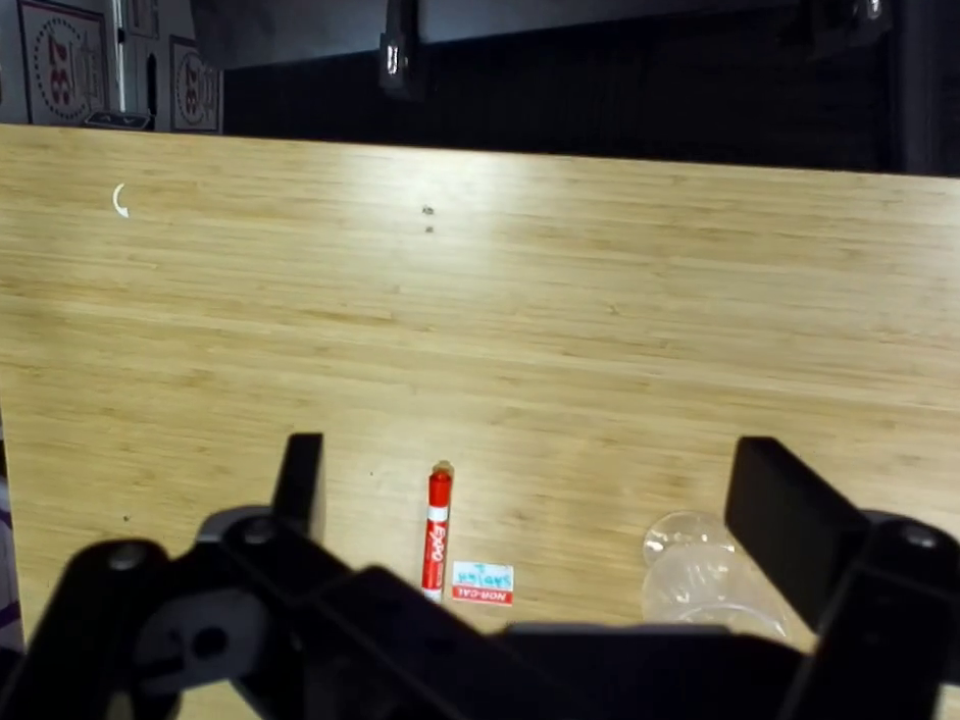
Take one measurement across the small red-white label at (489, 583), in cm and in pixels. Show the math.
True span ≈ 5.3 cm
Edge pixels: (451, 580), (514, 586)
Span in pixels = √((514 - 451)² + (586 - 580)²) = 63 px
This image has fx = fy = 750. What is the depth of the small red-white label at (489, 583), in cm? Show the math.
Distance from the camera = focal length · true span / span in pixels = 750 · 5.3 / 63 = 63.1 cm
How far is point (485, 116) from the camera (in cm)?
122.2
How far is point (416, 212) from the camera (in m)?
0.559
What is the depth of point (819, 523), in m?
0.128
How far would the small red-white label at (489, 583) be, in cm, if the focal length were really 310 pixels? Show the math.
Distance from the camera = focal length · true span / span in pixels = 310 · 5.3 / 63 = 26.1 cm
